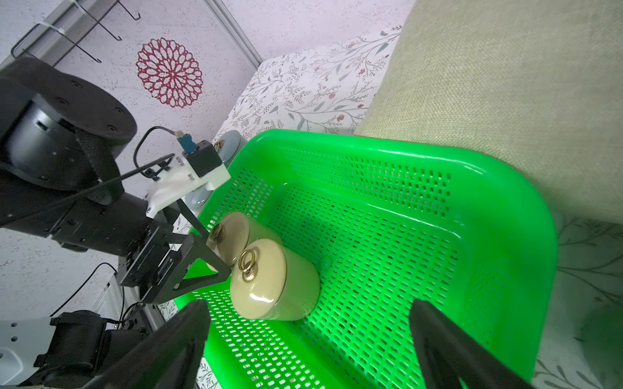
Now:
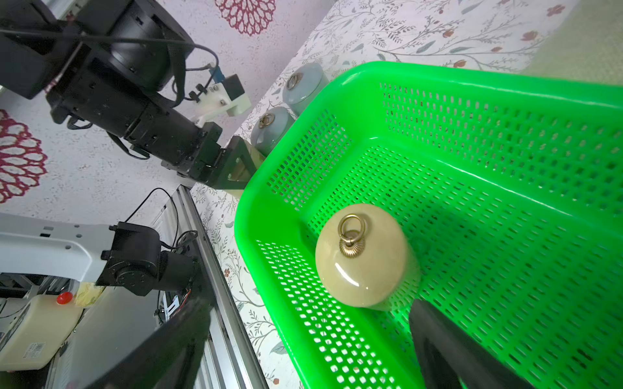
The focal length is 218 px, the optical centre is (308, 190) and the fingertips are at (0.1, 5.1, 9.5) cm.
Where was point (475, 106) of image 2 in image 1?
[336, 157]
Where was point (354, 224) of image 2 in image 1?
[248, 257]
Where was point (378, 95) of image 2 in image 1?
[280, 151]
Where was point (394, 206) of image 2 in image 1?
[308, 233]
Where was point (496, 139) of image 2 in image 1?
[357, 175]
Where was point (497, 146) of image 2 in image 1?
[359, 179]
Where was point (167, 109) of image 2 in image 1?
[102, 207]
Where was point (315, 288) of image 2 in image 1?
[246, 319]
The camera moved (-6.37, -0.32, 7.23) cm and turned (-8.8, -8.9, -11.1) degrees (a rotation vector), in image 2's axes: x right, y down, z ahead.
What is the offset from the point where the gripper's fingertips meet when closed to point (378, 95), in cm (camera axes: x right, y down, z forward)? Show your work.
In image 1: (280, 151)
Lens distortion: small
Without the rotation = (280, 151) rotated by (8.8, 8.9, 11.1) degrees = (325, 114)
Disparity in x = 325 - 378 = -53 px
Pixels from centre = 325 - 308 = 17 px
Depth = (focal length * move right - pixels from centre * move ahead) / disparity = (218 * (-6.37) - 17 * 7.23) / (-53) = (-1388.66 - 122.91) / (-53) = -1511.57 / (-53) = 28.5 cm
Right of the camera ~ 9.1 cm
Down from the camera ~ -11.7 cm
From the fingertips = (right, down, depth) - fingertips = (9.1, -11.7, 28.5) - (0.1, 5.1, 9.5) = (9.0, -16.8, 19.0) cm
Would the fingertips close on that exact spot? no
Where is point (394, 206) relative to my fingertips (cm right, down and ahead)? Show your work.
In image 1: (308, 233)
Lens distortion: small
Without the rotation = (308, 233) rotated by (8.8, 8.9, 11.1) degrees = (337, 202)
Disparity in x = 337 - 394 = -57 px
Pixels from centre = 337 - 308 = 29 px
Depth = (focal length * move right - pixels from centre * move ahead) / disparity = (218 * (-6.37) - 29 * 7.23) / (-57) = (-1388.66 - 209.67) / (-57) = -1598.33 / (-57) = 28.0 cm
Right of the camera ~ 11.1 cm
Down from the camera ~ 1.9 cm
From the fingertips = (right, down, depth) - fingertips = (11.1, 1.9, 28.0) - (0.1, 5.1, 9.5) = (11.0, -3.2, 18.5) cm
Would the fingertips close on that exact spot? no
